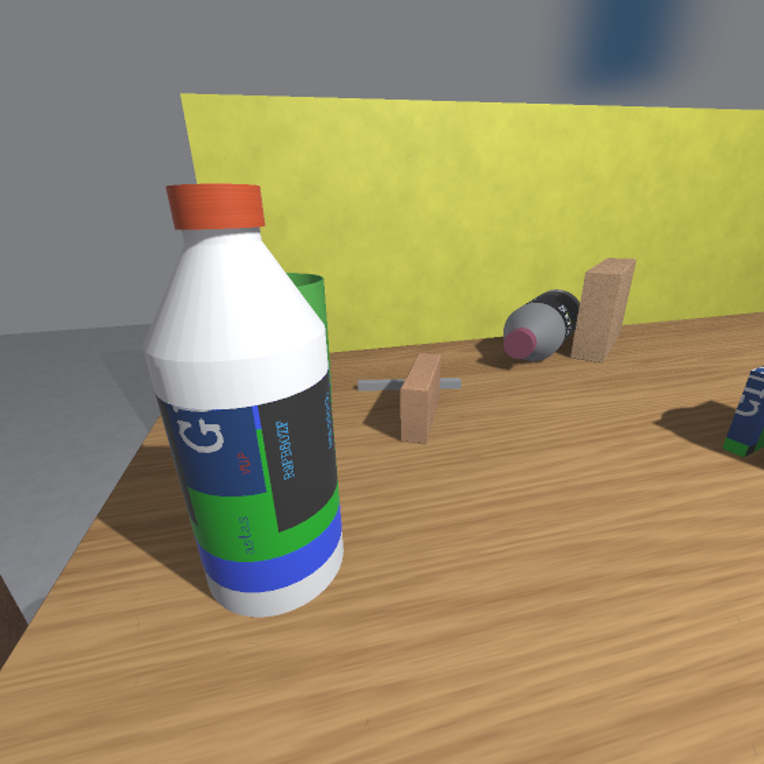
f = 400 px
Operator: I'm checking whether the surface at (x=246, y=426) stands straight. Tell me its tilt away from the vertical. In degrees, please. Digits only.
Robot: 0
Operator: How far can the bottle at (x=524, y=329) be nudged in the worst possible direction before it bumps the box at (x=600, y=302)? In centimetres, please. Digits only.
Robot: 0.6
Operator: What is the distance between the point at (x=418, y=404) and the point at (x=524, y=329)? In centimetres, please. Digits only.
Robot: 18.1
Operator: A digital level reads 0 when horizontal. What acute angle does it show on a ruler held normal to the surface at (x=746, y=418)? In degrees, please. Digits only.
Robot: 0
